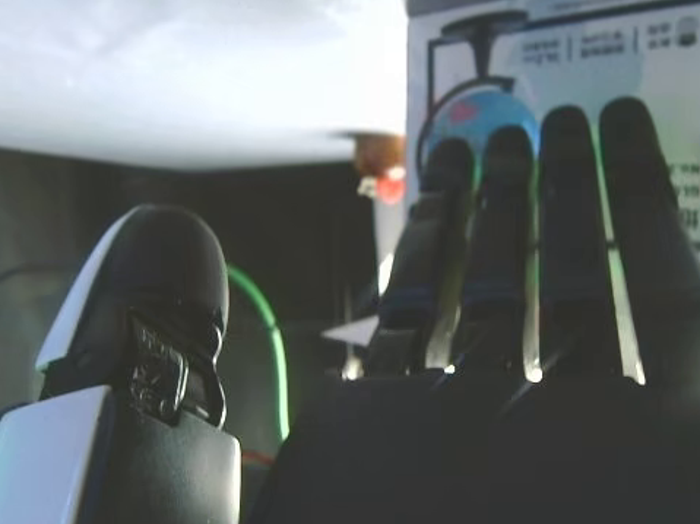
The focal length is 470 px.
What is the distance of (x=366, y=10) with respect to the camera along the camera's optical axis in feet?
0.738

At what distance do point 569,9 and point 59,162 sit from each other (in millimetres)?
782

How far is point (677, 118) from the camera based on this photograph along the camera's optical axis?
0.162 metres

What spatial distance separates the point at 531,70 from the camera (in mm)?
191

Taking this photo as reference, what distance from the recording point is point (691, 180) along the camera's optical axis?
0.528 feet

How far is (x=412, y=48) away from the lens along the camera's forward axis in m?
0.224

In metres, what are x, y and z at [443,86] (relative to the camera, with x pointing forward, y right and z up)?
(0.215, 0.043, 0.082)

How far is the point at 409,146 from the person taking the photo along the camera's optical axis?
0.740 ft

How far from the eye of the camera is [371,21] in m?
0.236

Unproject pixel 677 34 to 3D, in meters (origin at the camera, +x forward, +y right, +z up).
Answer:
(0.161, 0.123, 0.087)

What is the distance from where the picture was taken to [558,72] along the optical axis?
18.5cm

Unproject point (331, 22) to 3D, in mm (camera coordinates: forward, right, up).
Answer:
(241, -9, 121)

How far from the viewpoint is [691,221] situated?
0.530ft
